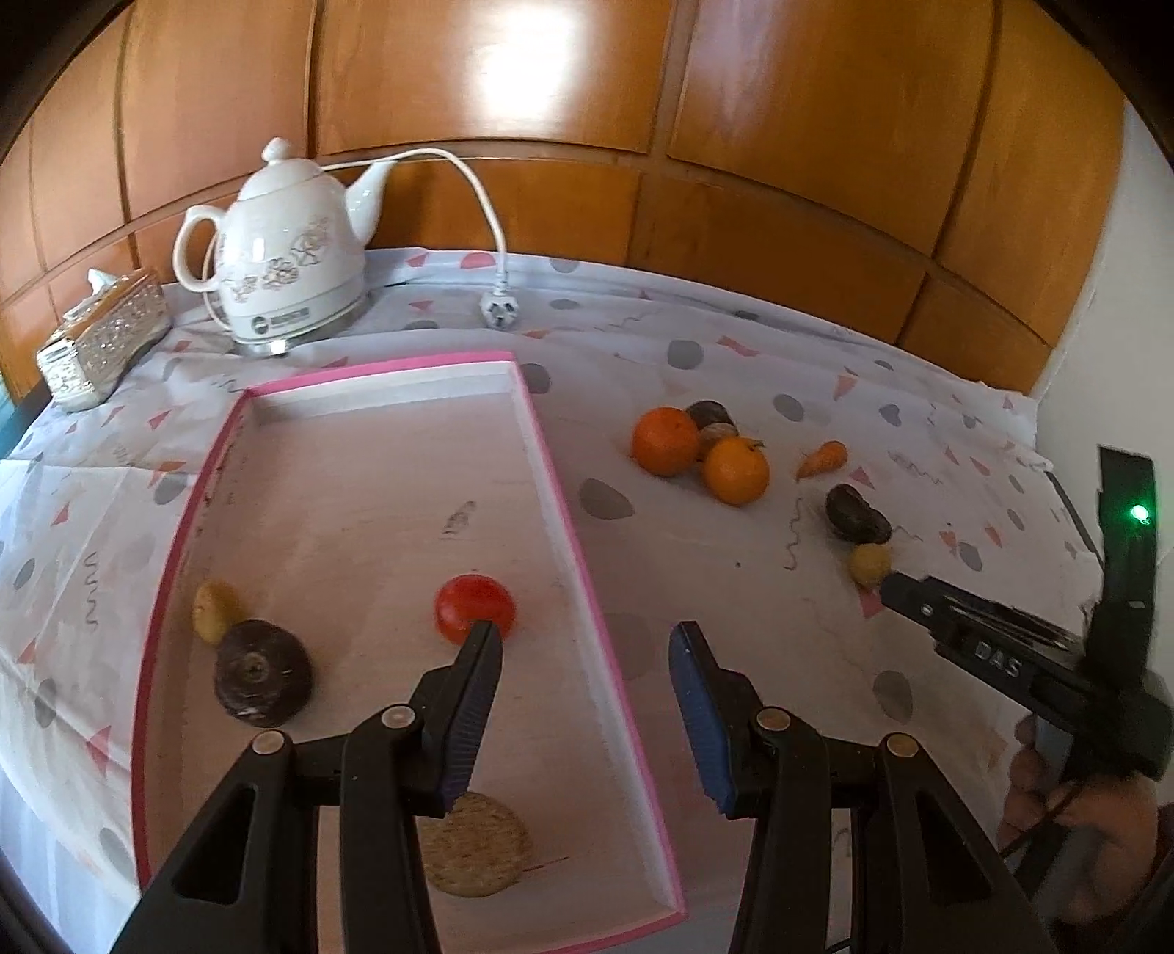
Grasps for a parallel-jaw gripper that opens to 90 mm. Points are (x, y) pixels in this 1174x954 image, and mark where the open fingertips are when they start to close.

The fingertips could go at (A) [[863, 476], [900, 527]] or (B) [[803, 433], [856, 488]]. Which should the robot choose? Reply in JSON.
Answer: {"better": "B", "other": "misses"}

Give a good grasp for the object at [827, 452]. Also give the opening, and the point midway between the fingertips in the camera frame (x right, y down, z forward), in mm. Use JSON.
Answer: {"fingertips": [[809, 443], [839, 478]], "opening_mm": 38, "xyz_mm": [178, -37, 296]}

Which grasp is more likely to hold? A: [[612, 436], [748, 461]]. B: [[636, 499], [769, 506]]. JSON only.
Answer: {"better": "A", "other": "slips"}

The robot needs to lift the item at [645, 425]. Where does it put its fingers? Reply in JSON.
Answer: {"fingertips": [[628, 435], [767, 498]]}

